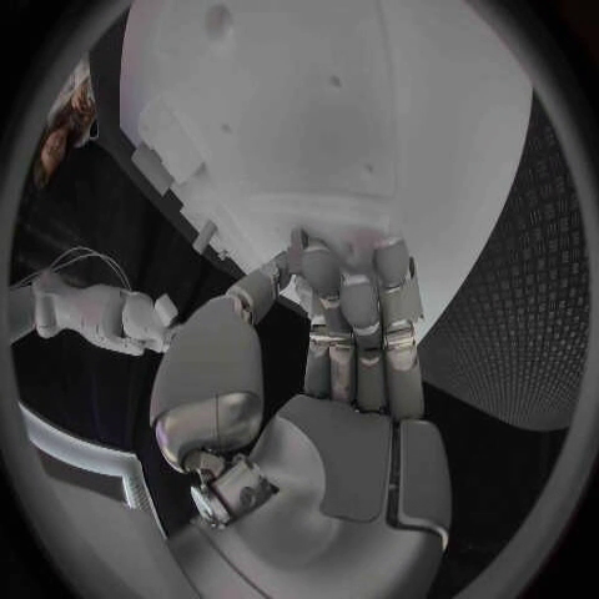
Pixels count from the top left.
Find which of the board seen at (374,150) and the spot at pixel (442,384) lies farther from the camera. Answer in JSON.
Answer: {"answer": "spot at pixel (442,384)"}
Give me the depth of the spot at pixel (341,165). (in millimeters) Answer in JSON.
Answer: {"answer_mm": 66}
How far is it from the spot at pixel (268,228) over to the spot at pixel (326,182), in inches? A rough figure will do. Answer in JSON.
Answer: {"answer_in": 4}
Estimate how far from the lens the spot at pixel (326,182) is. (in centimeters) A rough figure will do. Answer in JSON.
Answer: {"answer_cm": 8}
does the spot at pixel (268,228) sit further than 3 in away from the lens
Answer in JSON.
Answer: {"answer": true}
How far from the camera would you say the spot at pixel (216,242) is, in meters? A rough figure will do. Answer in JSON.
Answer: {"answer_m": 0.27}
